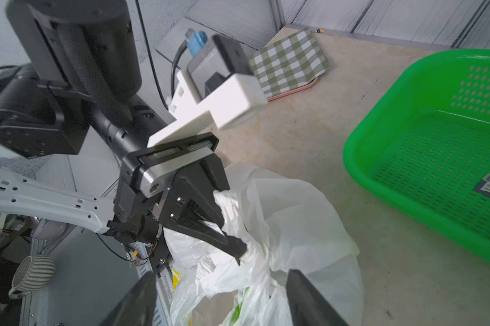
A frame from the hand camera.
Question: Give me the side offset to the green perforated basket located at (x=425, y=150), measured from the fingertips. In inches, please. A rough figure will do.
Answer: Right 14 inches

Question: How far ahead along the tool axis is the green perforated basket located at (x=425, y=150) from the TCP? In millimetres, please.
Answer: Approx. 249 millimetres

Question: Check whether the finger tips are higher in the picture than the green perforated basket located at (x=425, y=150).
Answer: No

